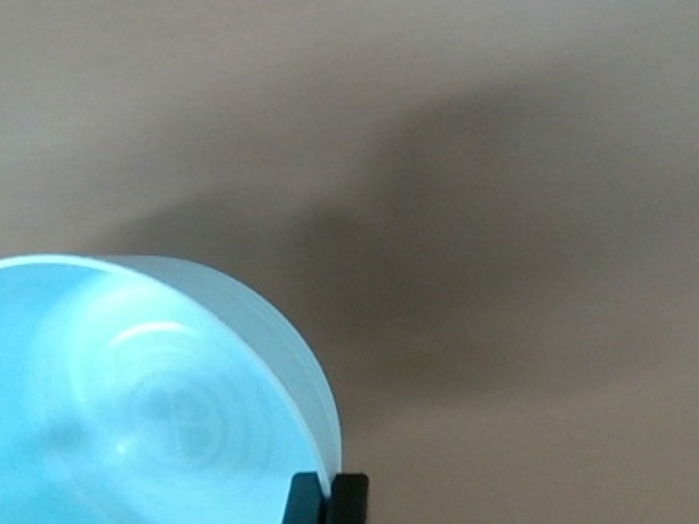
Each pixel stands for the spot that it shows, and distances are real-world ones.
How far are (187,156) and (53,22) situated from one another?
0.067 m

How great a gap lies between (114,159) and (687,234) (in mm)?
210

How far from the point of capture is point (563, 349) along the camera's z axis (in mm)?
260

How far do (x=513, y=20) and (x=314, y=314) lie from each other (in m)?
0.129

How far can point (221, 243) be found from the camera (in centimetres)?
27.2

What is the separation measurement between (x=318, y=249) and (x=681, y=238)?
0.129m

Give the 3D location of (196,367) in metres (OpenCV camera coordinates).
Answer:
(-0.045, 0.031, 0.210)

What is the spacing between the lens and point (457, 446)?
0.282m

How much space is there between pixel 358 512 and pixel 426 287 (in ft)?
0.431

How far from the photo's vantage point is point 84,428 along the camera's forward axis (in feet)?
0.707

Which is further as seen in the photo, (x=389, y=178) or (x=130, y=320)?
(x=389, y=178)

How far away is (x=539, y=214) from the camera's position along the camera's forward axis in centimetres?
24.6

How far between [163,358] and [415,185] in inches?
4.12

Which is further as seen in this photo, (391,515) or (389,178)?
(391,515)

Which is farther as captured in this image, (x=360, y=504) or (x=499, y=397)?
(x=499, y=397)

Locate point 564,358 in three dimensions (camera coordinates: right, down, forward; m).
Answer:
(0.081, 0.036, 0.261)

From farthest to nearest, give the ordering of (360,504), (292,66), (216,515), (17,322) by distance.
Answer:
1. (292,66)
2. (216,515)
3. (17,322)
4. (360,504)

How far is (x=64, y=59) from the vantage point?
260mm

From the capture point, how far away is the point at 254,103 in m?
0.253

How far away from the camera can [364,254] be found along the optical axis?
264mm

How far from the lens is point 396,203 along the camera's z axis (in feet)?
0.837

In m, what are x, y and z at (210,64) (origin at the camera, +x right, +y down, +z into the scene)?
(-0.049, -0.070, 0.251)

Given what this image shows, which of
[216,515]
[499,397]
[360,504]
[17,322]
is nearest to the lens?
[360,504]
